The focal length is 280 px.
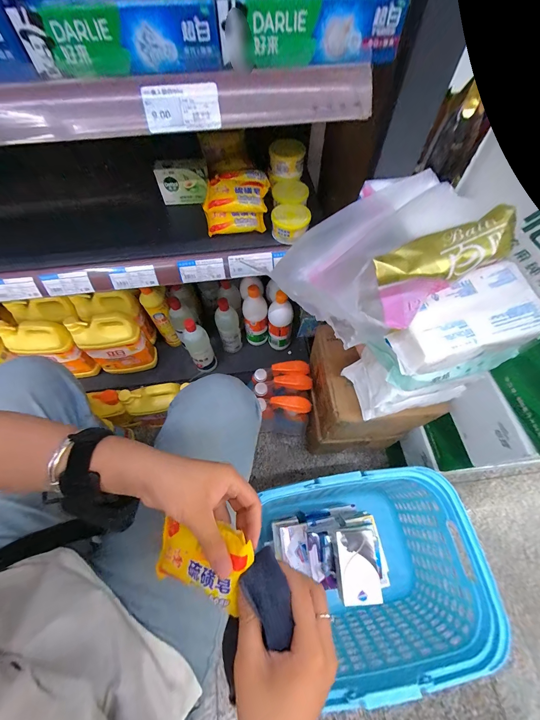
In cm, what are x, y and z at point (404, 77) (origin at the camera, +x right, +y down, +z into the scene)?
(15.4, -32.4, 31.8)

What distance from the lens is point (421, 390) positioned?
41.3cm

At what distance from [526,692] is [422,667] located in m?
0.446

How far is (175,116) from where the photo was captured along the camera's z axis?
0.312m

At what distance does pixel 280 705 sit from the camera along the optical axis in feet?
0.660

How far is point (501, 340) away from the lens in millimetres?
314

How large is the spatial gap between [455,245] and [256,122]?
0.828 ft

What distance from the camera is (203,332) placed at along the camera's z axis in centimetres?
71.4

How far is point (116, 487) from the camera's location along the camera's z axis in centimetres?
26.7

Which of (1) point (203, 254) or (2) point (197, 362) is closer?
(1) point (203, 254)

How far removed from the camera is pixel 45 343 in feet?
2.254

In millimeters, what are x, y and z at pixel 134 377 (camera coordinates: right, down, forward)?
(-443, 57, 904)

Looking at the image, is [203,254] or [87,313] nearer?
[203,254]

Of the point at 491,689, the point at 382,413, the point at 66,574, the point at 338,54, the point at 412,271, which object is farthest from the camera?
the point at 491,689

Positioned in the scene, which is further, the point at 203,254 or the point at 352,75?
the point at 203,254

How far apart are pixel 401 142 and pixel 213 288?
19.68 inches

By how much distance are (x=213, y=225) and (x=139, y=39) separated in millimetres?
243

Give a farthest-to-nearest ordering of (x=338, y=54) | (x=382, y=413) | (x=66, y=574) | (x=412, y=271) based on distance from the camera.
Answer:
1. (x=382, y=413)
2. (x=66, y=574)
3. (x=338, y=54)
4. (x=412, y=271)

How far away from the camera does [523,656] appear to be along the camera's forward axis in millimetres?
646

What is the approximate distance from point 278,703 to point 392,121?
597 millimetres

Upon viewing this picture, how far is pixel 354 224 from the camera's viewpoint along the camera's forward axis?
359mm

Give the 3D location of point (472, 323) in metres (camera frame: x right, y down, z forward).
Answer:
(0.236, -0.042, 0.324)

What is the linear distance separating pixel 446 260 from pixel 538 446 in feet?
0.995
